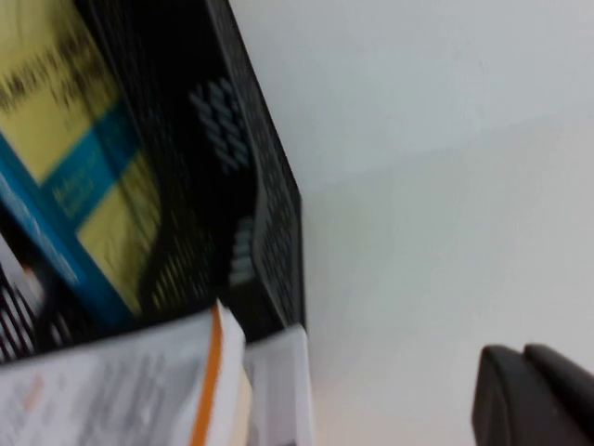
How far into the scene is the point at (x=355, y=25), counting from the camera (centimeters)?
53.4

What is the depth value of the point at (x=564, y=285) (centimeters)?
39.3

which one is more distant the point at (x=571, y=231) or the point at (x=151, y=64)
point at (x=151, y=64)

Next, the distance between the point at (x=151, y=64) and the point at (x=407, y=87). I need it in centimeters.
24.8

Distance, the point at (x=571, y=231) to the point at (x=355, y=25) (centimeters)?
26.8

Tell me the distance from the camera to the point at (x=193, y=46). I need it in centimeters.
53.2

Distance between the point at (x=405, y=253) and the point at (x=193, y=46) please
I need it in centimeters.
27.4

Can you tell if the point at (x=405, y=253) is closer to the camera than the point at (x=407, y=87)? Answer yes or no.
yes

